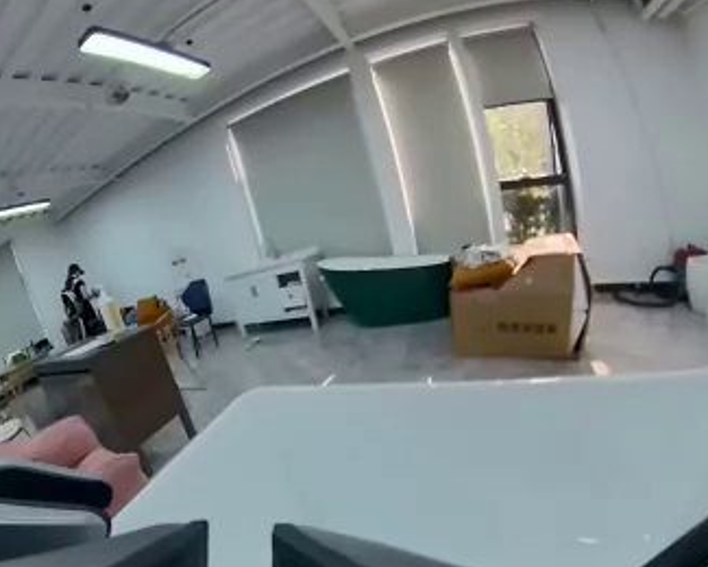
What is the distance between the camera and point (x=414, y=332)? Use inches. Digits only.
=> 115.0
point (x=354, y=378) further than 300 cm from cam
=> no
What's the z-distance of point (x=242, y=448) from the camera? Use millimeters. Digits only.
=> 784
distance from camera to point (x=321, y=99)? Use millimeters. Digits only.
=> 3586
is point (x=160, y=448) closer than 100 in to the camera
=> yes
